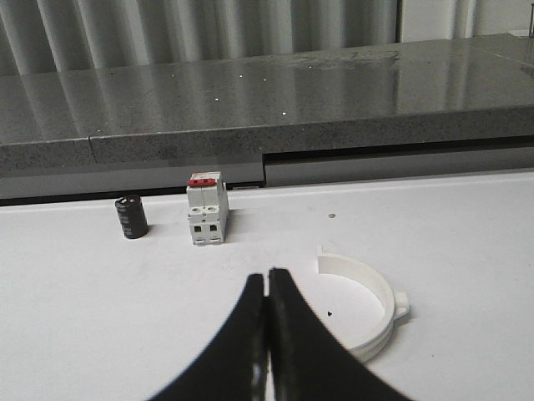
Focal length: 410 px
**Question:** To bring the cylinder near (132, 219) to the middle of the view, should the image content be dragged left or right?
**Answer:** right

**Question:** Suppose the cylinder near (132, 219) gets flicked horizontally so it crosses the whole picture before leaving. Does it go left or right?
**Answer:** right

